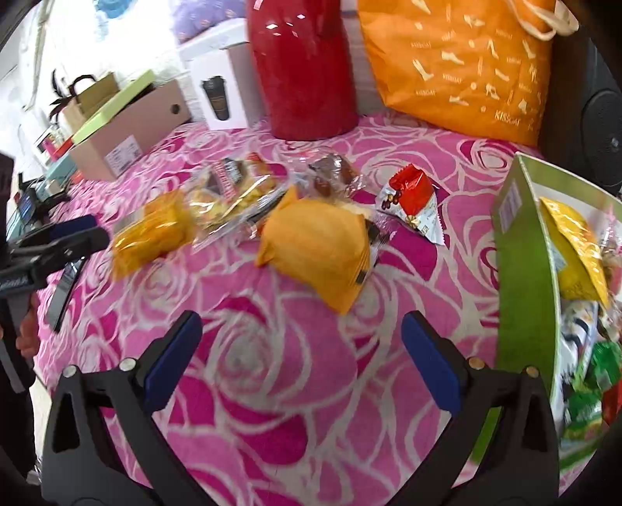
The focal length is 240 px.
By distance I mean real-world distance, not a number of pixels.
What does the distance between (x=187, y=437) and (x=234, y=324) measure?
97 mm

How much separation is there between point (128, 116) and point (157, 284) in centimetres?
40.3

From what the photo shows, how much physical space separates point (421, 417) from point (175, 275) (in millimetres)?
225

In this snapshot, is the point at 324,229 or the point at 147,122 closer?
the point at 324,229

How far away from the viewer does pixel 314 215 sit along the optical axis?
157 millimetres

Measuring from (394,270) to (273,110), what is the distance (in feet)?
0.858

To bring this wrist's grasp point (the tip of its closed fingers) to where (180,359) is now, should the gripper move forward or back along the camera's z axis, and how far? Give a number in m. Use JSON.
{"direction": "back", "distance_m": 0.048}

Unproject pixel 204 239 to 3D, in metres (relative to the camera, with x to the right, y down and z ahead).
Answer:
(-0.092, -0.005, 0.218)

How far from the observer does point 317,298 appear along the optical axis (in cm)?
16.4

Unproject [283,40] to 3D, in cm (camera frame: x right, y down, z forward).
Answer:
(-1.9, -24.0, 20.5)

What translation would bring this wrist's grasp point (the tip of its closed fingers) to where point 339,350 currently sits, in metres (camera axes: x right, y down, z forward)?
(0.024, 0.030, 0.011)

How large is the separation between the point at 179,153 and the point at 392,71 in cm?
34.0

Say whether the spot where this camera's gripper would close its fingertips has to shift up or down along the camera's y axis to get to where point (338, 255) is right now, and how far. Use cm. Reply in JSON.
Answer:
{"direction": "up", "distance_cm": 3.0}

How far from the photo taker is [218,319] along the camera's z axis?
167 mm

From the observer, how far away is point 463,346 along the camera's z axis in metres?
0.121

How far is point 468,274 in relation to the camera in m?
0.148

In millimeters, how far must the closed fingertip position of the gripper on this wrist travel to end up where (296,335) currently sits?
32

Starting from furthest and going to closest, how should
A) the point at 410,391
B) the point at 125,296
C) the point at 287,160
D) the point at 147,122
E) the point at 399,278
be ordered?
1. the point at 147,122
2. the point at 287,160
3. the point at 125,296
4. the point at 399,278
5. the point at 410,391

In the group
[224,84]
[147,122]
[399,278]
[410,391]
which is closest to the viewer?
[410,391]

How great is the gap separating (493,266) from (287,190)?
183mm

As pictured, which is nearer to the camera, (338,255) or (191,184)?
(338,255)

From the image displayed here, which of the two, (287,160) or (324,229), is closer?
(324,229)

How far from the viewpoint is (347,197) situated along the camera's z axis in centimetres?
19.1

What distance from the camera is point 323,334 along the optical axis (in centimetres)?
14.8

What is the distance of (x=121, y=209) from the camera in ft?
0.991

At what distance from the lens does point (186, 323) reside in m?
0.093

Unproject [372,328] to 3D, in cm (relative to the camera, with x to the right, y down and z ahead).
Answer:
(4.7, 5.4, 14.5)
